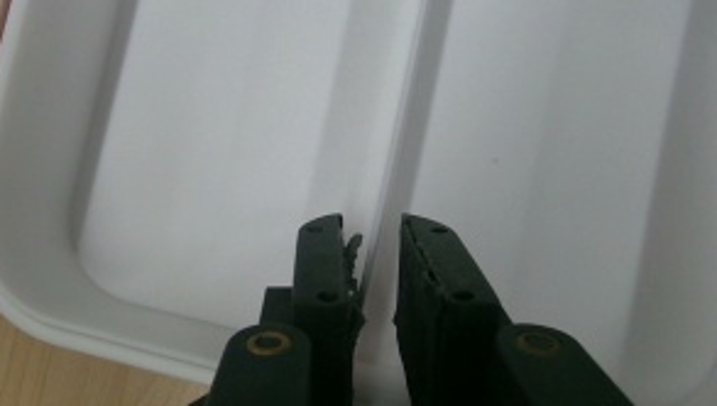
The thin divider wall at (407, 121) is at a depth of 7.5in.
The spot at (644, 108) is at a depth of 7.6in.
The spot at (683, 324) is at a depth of 7.2in.
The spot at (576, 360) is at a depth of 2.8in.
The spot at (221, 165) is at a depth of 7.4in.
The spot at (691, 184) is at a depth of 7.4in.
